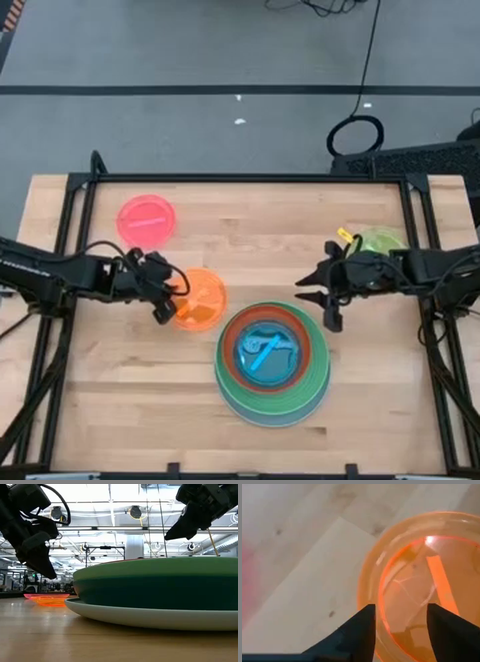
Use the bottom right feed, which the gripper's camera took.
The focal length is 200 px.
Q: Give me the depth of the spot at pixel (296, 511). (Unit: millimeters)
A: Roughly 209 mm.
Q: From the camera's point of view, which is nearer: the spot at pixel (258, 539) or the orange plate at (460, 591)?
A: The orange plate at (460, 591) is in front.
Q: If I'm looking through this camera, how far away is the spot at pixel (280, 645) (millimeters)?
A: The spot at pixel (280, 645) sits about 161 mm away.
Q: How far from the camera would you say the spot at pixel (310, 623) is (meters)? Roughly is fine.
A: That's 0.16 m.
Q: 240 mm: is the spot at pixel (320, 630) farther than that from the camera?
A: No
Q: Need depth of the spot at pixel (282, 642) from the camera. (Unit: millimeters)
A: Estimated at 161 mm.
